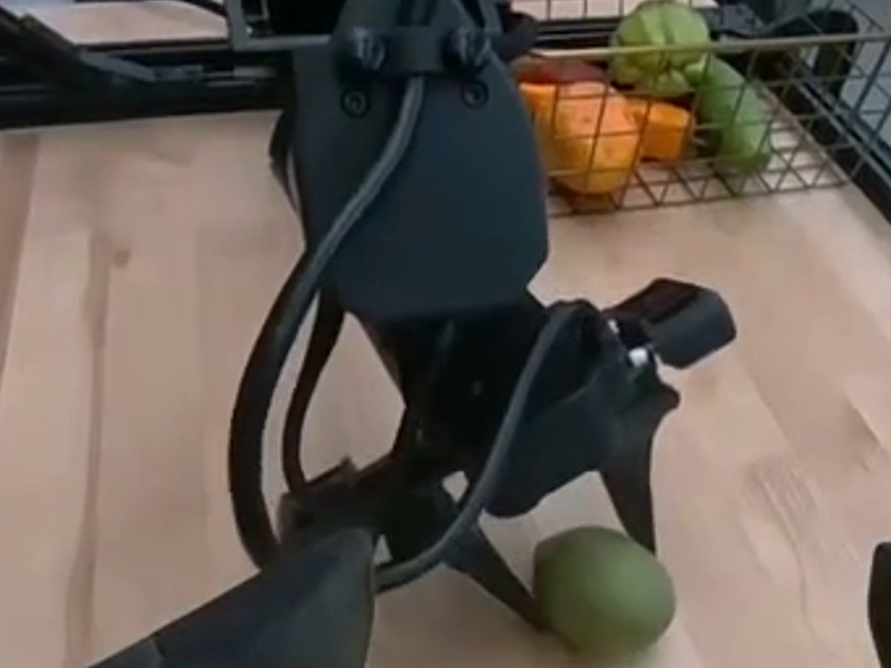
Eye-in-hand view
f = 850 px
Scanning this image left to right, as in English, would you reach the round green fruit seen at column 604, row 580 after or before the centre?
After
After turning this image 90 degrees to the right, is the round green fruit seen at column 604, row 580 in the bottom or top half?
Bottom
